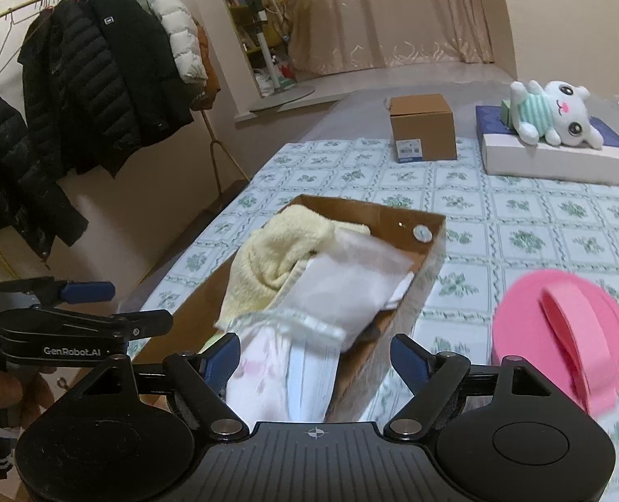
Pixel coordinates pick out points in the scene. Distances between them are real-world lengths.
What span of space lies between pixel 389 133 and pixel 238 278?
0.569m

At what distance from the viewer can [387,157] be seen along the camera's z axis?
601mm

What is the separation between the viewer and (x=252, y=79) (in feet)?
5.355

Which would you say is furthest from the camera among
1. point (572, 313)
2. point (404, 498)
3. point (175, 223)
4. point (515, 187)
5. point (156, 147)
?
point (175, 223)

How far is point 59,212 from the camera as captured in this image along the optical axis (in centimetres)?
63.4

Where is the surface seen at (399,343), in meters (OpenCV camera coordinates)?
(0.037, 0.038, 0.120)

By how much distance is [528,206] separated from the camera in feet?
1.218

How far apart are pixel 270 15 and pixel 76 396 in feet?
6.102

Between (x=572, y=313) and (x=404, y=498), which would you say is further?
(x=572, y=313)

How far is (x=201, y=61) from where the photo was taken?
0.846 metres

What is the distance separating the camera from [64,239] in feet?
2.226

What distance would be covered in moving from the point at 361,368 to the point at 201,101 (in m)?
1.097

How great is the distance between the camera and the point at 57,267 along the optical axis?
3.073 feet

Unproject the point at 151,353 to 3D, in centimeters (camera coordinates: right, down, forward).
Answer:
(-17.2, 10.9, 28.7)

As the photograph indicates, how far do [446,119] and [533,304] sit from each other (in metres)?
0.460

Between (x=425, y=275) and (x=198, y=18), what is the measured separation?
1.705 meters

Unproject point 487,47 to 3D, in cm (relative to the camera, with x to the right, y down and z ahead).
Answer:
(105.3, -124.5, 130.3)

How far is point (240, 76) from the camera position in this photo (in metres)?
1.543

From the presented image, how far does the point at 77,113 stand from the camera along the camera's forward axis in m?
0.687

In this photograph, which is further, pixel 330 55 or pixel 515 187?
pixel 330 55

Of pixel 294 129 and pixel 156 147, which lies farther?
pixel 294 129

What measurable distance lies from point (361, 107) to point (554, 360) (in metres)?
0.984

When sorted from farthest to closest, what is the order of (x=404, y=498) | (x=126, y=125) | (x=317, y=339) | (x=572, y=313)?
(x=126, y=125) > (x=317, y=339) > (x=572, y=313) > (x=404, y=498)
